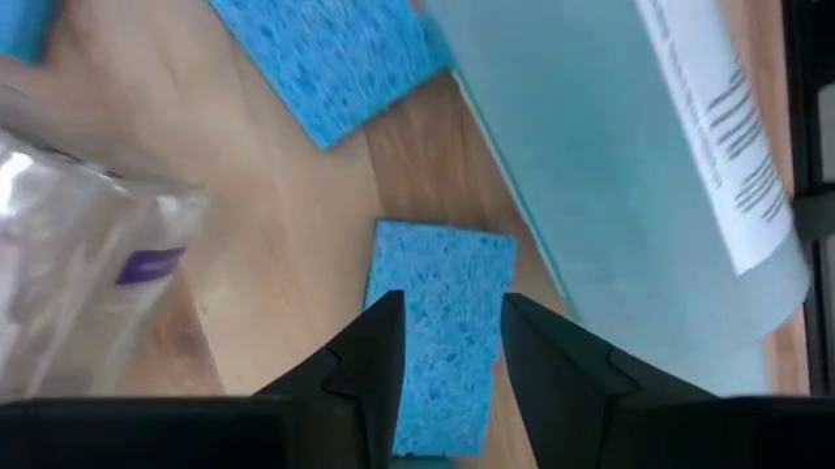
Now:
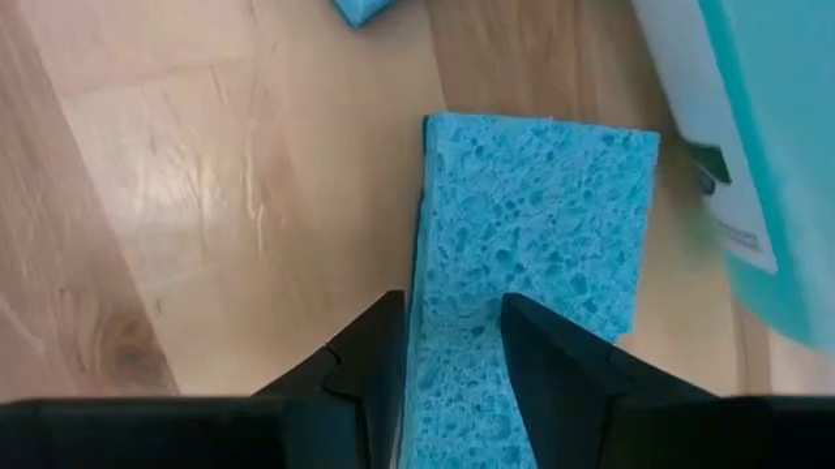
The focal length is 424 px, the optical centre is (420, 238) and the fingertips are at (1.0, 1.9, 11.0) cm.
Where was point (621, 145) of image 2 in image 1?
[492, 244]
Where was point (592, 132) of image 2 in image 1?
[473, 236]
